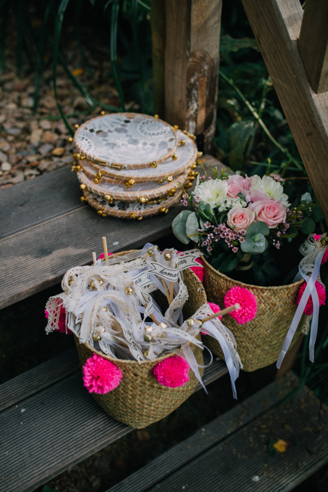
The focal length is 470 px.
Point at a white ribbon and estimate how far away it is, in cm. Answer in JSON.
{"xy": [302, 306], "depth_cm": 79.2}
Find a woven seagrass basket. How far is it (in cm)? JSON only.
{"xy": [141, 379], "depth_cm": 71.9}
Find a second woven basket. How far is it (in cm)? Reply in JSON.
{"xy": [264, 323], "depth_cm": 81.6}
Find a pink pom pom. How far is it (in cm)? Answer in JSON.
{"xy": [101, 375], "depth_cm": 69.2}
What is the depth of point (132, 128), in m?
1.049
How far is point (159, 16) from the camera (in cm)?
100.1
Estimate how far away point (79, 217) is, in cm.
100.5
